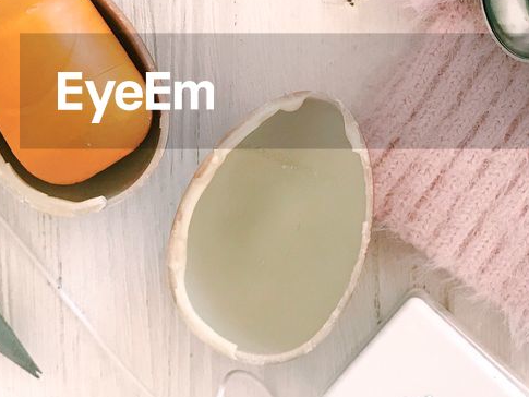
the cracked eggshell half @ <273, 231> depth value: 29.1 centimeters
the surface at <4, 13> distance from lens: 27.8 centimeters
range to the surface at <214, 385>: 30.5 centimeters
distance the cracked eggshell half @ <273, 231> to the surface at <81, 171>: 4.1 centimeters
